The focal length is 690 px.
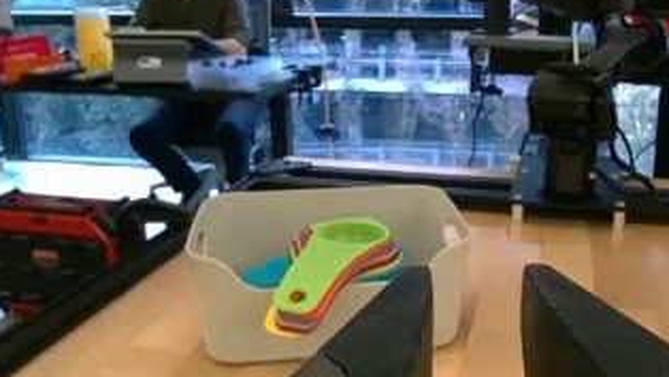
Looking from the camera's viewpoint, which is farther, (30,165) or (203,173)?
(30,165)

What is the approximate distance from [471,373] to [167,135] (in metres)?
2.505

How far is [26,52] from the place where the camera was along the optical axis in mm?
2566

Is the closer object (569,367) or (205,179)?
(569,367)

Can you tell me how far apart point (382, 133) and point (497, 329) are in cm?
286.0

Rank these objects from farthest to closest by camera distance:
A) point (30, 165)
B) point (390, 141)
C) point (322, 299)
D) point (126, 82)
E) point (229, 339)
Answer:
point (30, 165) → point (390, 141) → point (126, 82) → point (229, 339) → point (322, 299)

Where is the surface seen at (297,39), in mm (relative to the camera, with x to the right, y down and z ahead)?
(-172, -721, 3361)

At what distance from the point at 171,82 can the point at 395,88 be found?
53.08 inches

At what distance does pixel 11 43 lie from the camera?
2525mm

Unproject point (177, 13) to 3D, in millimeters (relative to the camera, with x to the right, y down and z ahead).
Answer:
(-569, -644, 2600)

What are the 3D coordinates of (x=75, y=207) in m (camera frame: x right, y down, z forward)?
(-0.838, 0.062, 2.359)

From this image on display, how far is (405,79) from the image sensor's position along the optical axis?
325.3 centimetres

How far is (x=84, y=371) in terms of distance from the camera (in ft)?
1.586

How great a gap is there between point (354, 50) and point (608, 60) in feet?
8.578

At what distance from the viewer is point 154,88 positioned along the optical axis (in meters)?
2.209

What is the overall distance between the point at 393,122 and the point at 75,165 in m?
1.732

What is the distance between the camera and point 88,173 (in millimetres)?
3650

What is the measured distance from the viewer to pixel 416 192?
589 millimetres

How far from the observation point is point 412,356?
0.074 m

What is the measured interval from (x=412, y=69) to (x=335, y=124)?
46.8 cm

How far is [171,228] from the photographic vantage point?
687 millimetres

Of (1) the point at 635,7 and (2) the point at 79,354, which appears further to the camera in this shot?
(1) the point at 635,7

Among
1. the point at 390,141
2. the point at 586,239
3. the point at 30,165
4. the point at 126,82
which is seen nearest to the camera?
the point at 586,239
